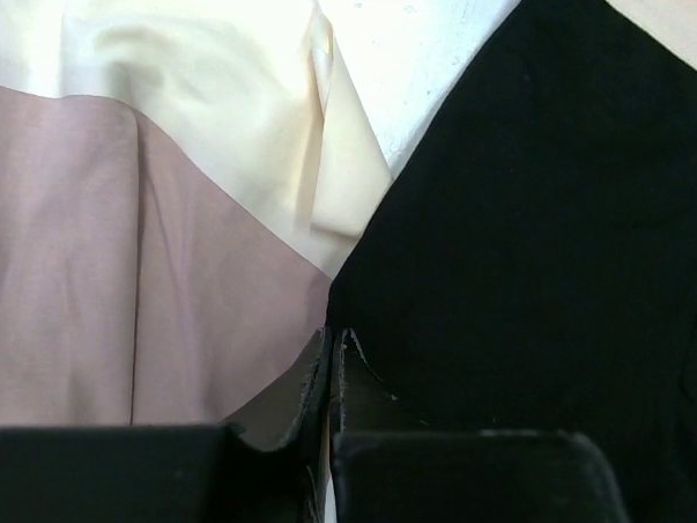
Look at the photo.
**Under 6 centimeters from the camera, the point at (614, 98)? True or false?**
false

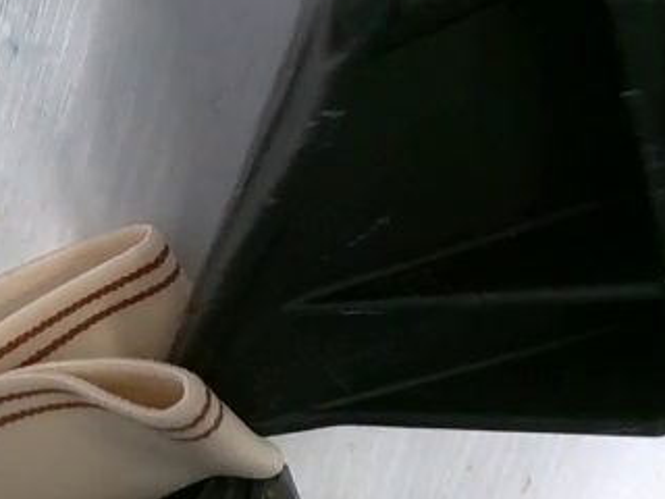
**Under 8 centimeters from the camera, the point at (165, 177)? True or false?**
false

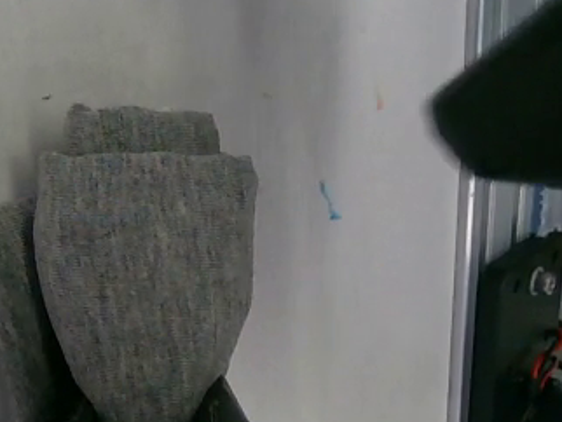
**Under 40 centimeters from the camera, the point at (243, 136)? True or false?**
true

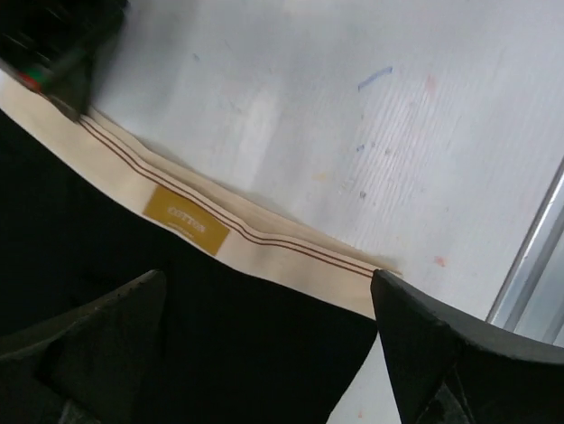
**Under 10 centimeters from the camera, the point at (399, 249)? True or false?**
false

